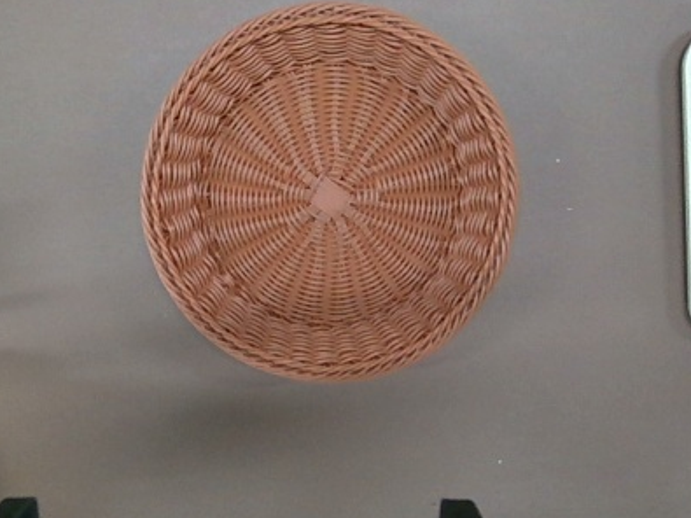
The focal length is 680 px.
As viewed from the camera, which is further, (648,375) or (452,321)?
(648,375)

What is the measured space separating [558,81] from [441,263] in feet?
0.578

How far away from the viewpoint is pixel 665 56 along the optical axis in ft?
1.896

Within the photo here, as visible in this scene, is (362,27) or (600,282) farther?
(600,282)

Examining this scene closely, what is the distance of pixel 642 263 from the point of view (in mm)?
604

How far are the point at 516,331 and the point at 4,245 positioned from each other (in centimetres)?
45.9

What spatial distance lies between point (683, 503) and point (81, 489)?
22.21 inches

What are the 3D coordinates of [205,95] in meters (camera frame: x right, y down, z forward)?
(-0.110, -0.127, 0.530)

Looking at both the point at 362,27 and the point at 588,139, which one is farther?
the point at 588,139

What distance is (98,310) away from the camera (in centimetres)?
59.0

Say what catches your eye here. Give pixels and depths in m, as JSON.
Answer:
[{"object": "basket", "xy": [329, 189], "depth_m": 0.569}]

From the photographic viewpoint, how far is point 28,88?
1.832 feet

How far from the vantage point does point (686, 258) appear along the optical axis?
1.980 ft

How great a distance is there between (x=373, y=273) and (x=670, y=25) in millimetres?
311

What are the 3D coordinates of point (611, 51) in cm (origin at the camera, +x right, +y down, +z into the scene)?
(21.5, -16.8, 57.5)

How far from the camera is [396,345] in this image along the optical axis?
0.560 m

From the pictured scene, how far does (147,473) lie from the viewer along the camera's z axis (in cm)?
61.6

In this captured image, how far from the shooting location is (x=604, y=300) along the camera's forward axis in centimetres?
60.8
